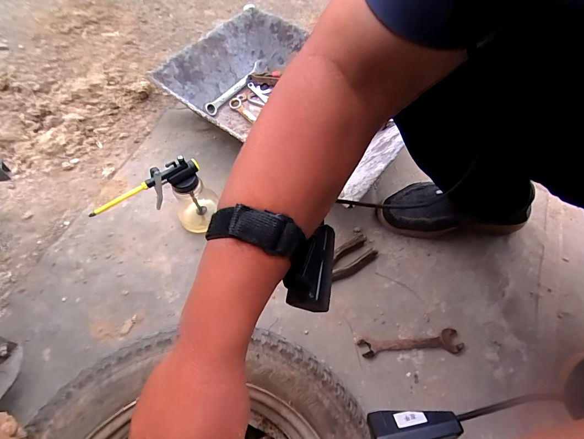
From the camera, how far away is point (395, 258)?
567mm

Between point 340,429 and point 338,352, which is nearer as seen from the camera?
point 340,429

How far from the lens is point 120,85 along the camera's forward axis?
0.748 m

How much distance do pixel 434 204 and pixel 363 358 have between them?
0.293m

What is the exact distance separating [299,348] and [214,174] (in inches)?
15.10

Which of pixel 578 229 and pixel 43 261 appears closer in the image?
pixel 43 261

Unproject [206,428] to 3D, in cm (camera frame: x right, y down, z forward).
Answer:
(-5.5, 13.4, 20.1)

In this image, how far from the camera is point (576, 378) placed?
46.5cm

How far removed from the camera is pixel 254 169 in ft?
0.724

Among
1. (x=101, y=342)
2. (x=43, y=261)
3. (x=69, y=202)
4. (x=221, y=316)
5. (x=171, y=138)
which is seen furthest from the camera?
(x=171, y=138)

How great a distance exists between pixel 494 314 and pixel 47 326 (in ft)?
2.351

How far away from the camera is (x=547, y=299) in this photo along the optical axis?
1.800 ft

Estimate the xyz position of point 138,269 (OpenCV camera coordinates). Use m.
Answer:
(-0.262, 0.086, 0.539)

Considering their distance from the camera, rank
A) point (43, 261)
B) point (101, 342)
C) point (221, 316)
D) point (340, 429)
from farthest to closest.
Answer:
point (43, 261) > point (101, 342) > point (340, 429) > point (221, 316)

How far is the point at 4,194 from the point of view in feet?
1.974

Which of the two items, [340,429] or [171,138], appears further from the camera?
[171,138]

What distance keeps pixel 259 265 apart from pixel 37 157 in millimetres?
677

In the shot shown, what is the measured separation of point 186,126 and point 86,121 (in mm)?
224

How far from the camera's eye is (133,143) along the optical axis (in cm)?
67.1

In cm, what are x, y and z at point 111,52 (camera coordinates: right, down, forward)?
(-45.4, -42.1, 79.2)

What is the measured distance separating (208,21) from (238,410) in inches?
38.03

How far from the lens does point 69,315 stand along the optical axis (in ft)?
1.599

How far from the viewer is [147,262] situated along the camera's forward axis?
21.54 inches
